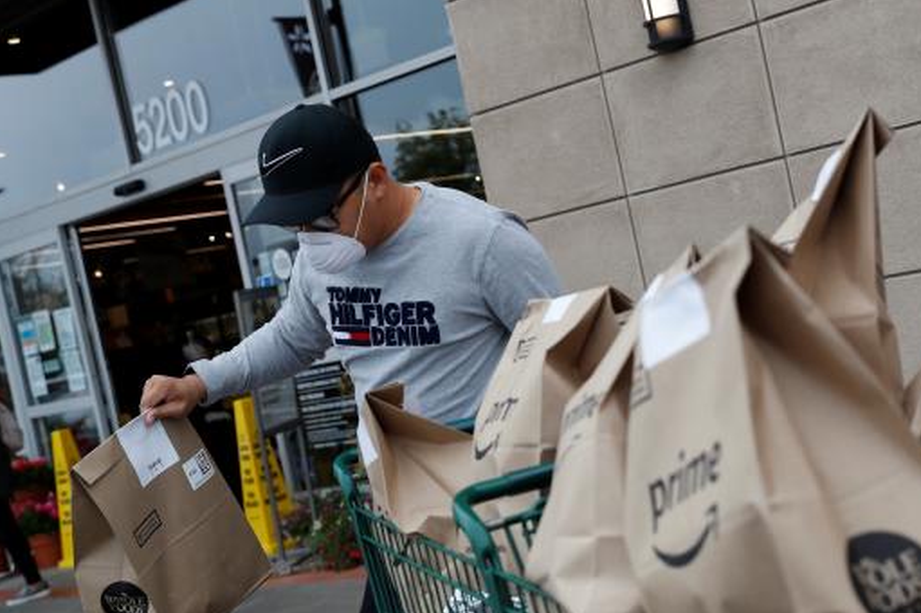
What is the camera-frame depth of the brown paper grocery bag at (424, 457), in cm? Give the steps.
Opposite edges: (401, 386), (402, 532)
True size across the view ≈ 25.1 cm
Size in the image = sqrt((402 - 401)^2 + (532 - 386)^2) = 146 px
Focal length ≈ 1390 px
Depth = focal length * true size / size in the image = 1390 * 25.1 / 146 = 239.0 cm
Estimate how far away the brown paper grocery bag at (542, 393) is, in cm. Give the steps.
Opposite edges: (590, 289), (486, 478)
True size across the view ≈ 35.4 cm
Size in the image = sqrt((590 - 486)^2 + (478 - 289)^2) = 216 px
Depth = focal length * true size / size in the image = 1390 * 35.4 / 216 = 227.8 cm
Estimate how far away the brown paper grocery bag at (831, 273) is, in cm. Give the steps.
Opposite edges: (872, 109), (886, 389)
True size across the view ≈ 33.7 cm
Size in the image = sqrt((886 - 872)^2 + (389 - 109)^2) = 280 px
Depth = focal length * true size / size in the image = 1390 * 33.7 / 280 = 167.3 cm
